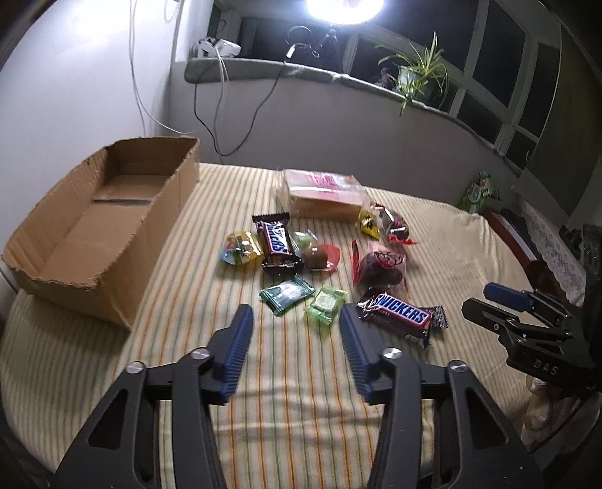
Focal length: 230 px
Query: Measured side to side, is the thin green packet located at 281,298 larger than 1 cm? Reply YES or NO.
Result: YES
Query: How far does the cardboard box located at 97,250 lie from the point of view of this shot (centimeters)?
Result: about 17.9 cm
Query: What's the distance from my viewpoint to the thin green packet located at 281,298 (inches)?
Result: about 7.6 in
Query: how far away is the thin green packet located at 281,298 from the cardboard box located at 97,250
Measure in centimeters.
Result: about 20.3 cm
